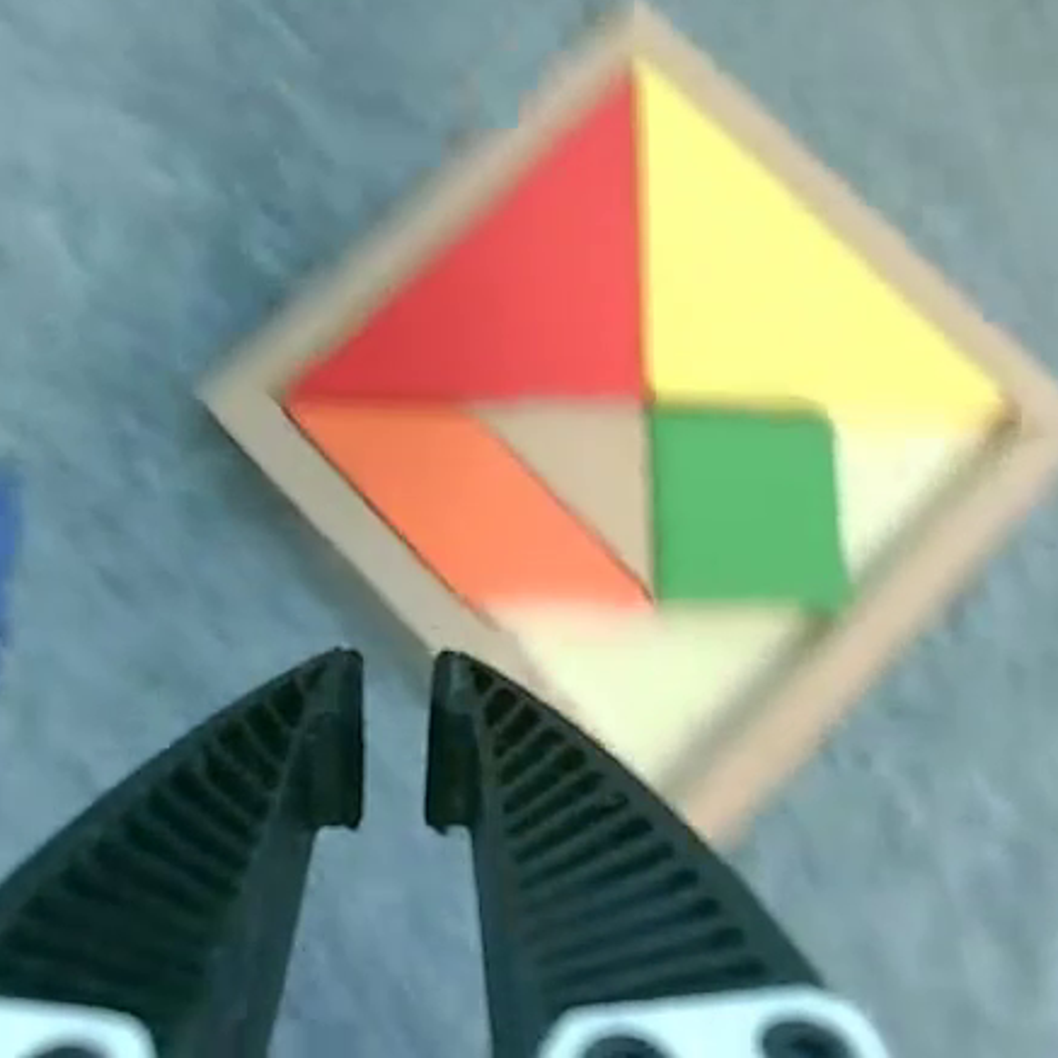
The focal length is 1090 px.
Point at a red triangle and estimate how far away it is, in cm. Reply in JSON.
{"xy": [524, 308], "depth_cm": 20.6}
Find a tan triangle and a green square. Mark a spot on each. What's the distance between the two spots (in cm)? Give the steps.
Tan triangle: pixel (587, 451), depth ≈ 20.2 cm
Green square: pixel (744, 483), depth ≈ 20.1 cm
Difference across the image ≈ 2.9 cm
Depth difference = 20.2 − 20.1 = 0.1 cm
Distance = √(difference across the image² + depth difference²) = √(2.9² + 0.1²) = 2.9 cm
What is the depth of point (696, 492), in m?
0.200
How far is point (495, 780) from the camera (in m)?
0.104
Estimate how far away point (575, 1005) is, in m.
0.079
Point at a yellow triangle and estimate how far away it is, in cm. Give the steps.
Position in the image: (766, 313)
Edge pixels: (668, 399), (828, 227)
Span in the image = √((828 − 668)² + (399 − 227)²) = 235 px
Actual span ≈ 4.7 cm
Distance = focal length × actual span ÷ span in the image = 1090 × 4.7 ÷ 235 = 21.8 cm
